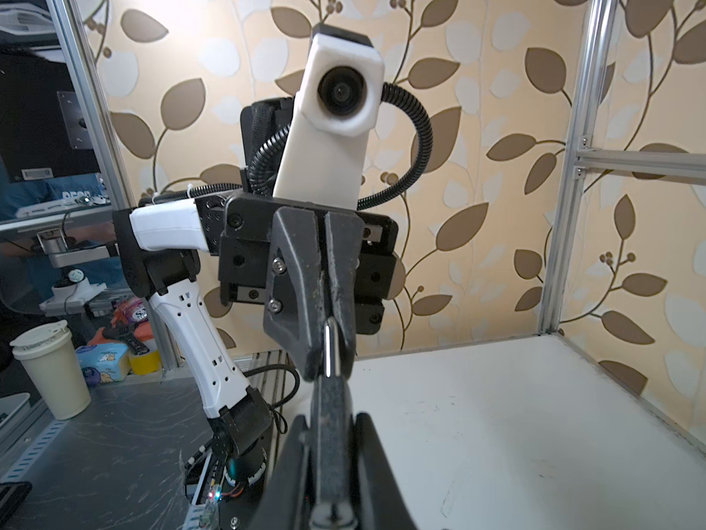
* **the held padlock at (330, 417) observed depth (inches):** 3.5
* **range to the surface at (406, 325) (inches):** 33.4
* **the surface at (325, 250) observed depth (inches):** 5.7
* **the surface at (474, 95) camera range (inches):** 26.4
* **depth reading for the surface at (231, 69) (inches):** 23.0
